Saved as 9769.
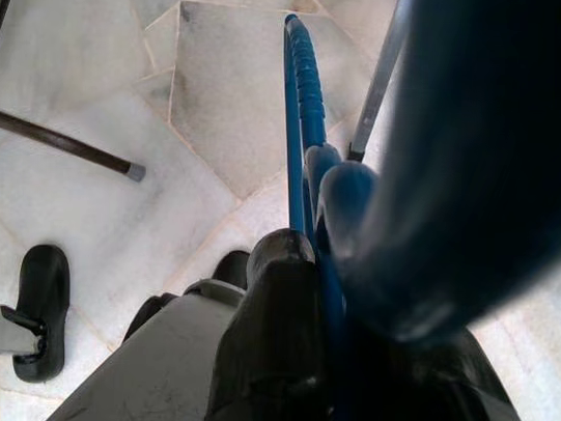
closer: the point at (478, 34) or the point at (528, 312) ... the point at (478, 34)
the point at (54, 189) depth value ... 63.8 centimeters
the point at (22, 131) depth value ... 53.0 centimeters
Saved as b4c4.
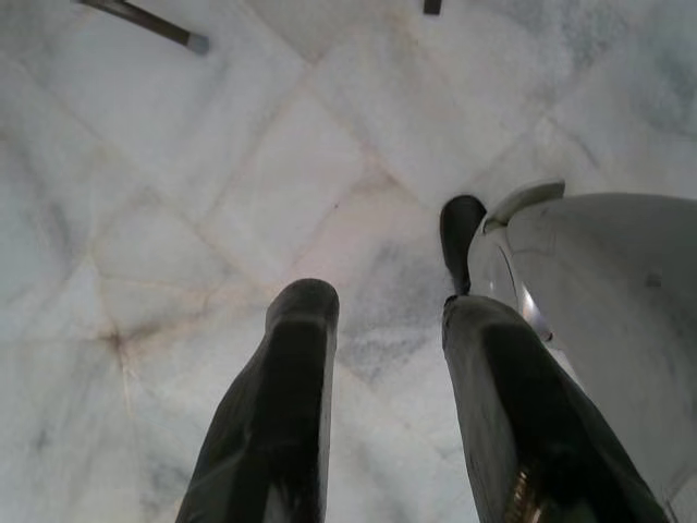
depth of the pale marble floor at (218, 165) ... 65.1 centimeters
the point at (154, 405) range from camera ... 70.6 centimeters
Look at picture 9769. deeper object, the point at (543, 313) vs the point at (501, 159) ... the point at (543, 313)
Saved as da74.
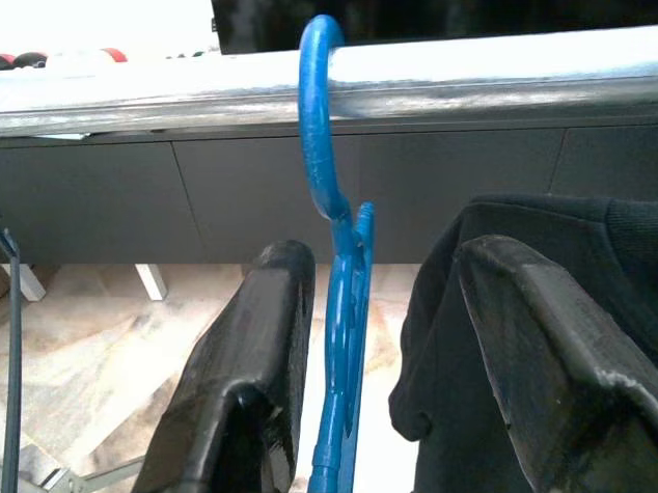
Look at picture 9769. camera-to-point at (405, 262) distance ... 8.0 centimeters
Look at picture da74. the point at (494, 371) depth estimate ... 8.4 centimeters
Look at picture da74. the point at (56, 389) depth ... 106.1 centimeters
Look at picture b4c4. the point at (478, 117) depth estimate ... 60.7 centimeters
